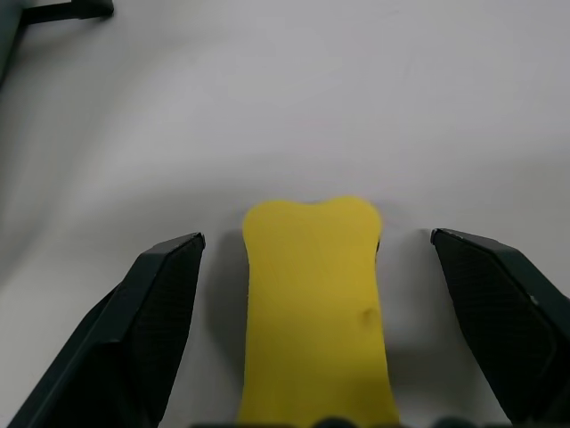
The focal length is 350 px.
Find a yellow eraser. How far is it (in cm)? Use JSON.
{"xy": [315, 356], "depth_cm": 7.9}
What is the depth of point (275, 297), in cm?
8.5
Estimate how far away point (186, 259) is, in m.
0.08
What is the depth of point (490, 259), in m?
0.07
